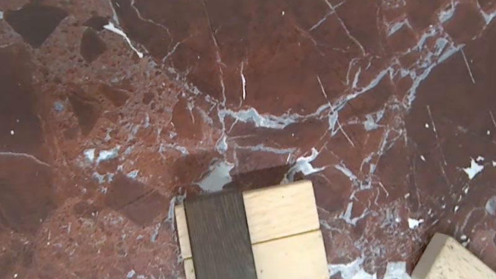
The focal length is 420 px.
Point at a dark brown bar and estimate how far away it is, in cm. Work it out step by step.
Location: (217, 227)
Edge pixels: (193, 266), (252, 256)
Apparent span = √((252 − 193)² + (266 − 256)²) = 60 px
Actual span ≈ 2.9 cm
Distance = focal length × actual span / apparent span = 420 × 2.9 / 60 = 20.3 cm
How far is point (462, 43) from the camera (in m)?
0.264
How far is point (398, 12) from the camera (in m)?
0.261
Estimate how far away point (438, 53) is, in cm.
26.1
